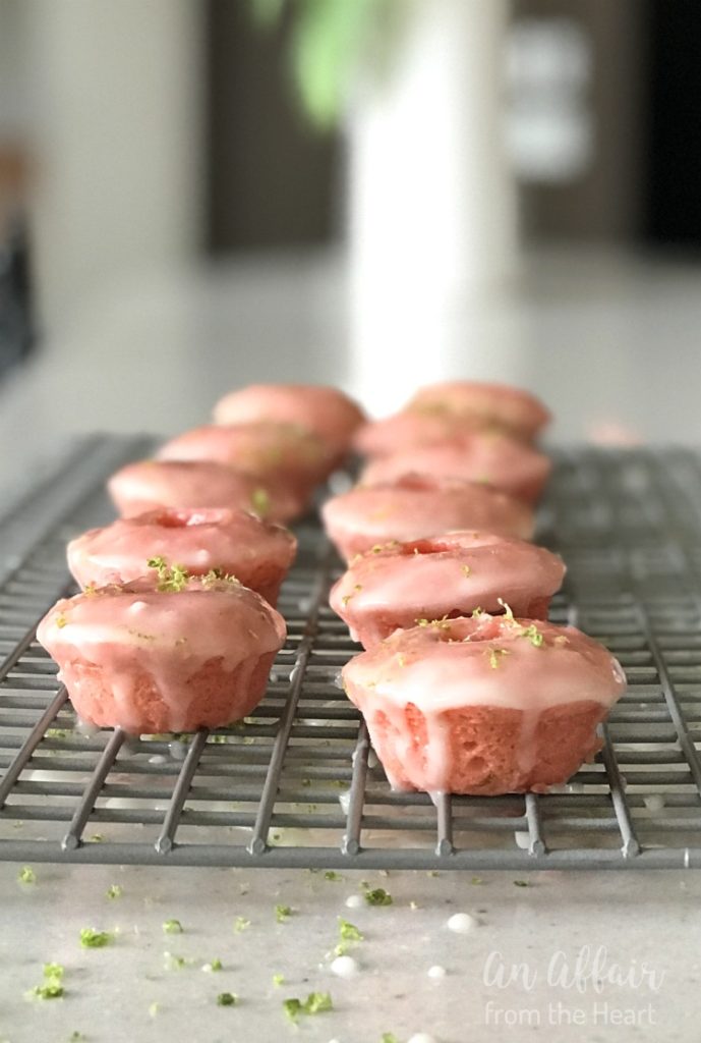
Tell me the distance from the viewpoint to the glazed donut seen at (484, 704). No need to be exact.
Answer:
60 cm
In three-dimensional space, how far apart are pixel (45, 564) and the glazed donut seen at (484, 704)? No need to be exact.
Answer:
26 cm
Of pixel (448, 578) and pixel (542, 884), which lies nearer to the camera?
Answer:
Pixel (542, 884)
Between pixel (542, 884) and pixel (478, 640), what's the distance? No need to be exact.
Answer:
8 cm
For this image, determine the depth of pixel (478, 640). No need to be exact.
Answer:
62 cm
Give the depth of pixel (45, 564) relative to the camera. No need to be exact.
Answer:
81 cm
